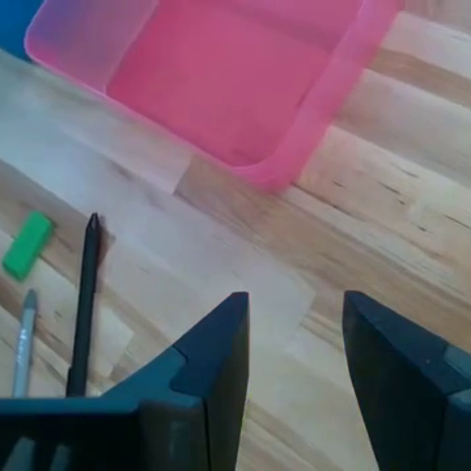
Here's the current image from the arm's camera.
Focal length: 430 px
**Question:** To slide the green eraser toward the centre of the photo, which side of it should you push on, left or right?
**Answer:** left

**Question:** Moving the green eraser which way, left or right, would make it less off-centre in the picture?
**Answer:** right

